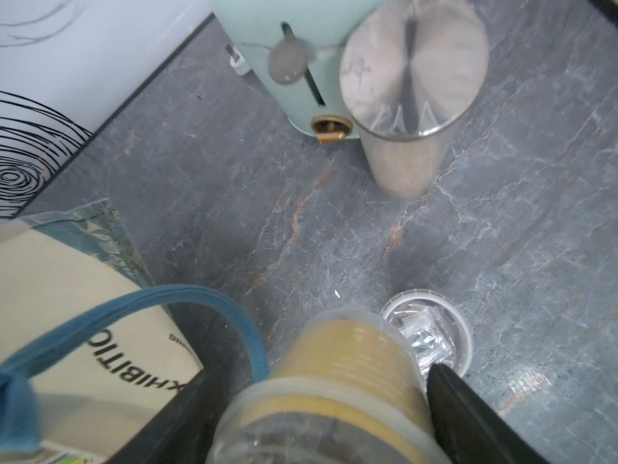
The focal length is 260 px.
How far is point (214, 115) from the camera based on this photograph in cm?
35.3

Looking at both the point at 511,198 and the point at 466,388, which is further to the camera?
the point at 511,198

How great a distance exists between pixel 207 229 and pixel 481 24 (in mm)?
322

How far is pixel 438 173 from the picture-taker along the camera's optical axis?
0.25 m

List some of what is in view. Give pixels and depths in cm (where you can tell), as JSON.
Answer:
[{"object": "tall canister", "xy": [407, 121], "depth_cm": 12.0}, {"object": "seed jar", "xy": [347, 361]}]

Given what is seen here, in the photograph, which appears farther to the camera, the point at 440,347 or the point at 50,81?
the point at 50,81

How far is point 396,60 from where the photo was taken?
122 mm

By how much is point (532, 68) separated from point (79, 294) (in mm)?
421

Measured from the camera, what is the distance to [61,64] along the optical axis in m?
0.37

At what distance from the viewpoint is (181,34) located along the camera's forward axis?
0.40 m

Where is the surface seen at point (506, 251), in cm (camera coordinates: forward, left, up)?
(22.9, -18.4, -1.7)

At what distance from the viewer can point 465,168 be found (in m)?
0.25

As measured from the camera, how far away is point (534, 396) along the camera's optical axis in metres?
0.21

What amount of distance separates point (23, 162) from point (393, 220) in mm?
592

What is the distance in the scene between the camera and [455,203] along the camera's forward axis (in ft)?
0.81

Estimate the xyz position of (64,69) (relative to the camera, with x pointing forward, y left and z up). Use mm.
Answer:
(377, 334, 208)

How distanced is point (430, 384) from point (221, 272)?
0.933 feet

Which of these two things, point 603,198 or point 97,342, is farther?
point 603,198
